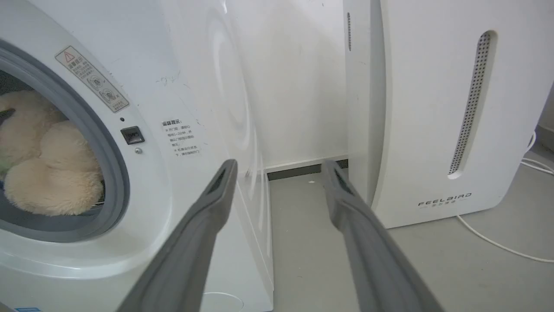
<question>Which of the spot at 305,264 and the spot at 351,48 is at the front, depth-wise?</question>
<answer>the spot at 351,48</answer>
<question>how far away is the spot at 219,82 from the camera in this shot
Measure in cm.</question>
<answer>35.7 cm</answer>
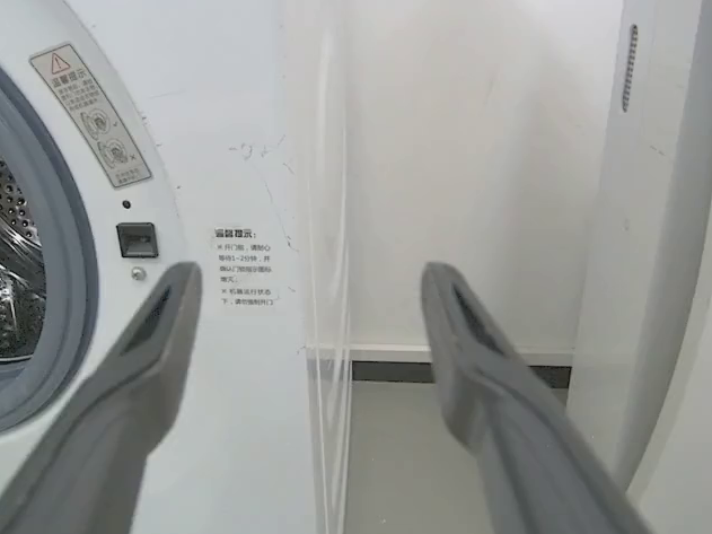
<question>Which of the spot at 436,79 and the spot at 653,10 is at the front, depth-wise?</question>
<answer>the spot at 653,10</answer>
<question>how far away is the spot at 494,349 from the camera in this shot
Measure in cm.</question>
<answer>9.5 cm</answer>
